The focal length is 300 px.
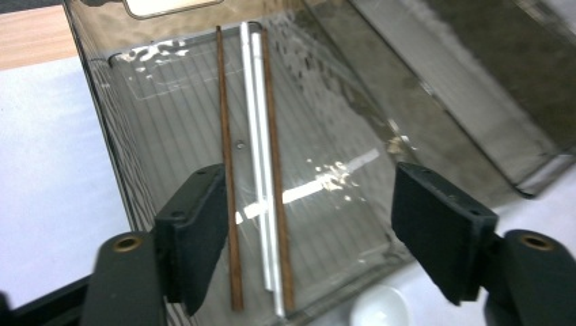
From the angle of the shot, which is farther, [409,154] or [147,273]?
[409,154]

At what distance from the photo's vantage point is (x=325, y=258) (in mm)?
214

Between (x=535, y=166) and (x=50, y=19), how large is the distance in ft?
1.62

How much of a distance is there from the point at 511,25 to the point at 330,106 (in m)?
0.19

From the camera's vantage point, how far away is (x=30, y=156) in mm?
217

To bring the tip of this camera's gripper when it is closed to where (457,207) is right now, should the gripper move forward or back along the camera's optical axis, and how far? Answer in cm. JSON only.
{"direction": "back", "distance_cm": 4.3}

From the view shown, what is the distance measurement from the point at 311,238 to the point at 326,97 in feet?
0.42

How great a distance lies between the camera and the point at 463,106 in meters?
0.30

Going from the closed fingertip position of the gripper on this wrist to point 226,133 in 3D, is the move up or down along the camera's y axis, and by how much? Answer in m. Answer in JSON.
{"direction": "up", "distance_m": 0.032}

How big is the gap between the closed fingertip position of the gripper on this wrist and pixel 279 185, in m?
0.12

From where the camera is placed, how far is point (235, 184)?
0.23 meters

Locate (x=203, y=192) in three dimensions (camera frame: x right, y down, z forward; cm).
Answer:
(-2.3, 0.8, 8.1)

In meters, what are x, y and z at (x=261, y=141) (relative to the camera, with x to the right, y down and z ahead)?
(-0.022, -0.018, 0.244)

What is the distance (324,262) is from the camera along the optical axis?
213 millimetres

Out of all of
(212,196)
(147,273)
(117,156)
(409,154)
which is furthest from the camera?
(409,154)

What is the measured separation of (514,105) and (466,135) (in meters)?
0.17

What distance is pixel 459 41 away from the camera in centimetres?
32.5

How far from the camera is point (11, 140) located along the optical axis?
0.22m

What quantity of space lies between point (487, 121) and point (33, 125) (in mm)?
402

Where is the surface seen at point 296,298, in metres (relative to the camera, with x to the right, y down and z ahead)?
(0.006, 0.092, 0.201)

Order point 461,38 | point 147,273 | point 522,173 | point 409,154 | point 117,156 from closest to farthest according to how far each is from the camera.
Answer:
1. point 147,273
2. point 117,156
3. point 409,154
4. point 522,173
5. point 461,38

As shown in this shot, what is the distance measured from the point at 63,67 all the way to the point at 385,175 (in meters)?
0.29

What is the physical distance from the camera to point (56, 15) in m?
0.30

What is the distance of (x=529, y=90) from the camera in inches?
11.21

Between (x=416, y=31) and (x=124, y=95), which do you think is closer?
(x=124, y=95)

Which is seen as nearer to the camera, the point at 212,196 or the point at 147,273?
the point at 147,273

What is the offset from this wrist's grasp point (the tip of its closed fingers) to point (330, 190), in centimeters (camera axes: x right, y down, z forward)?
(2.5, 1.5, 12.3)
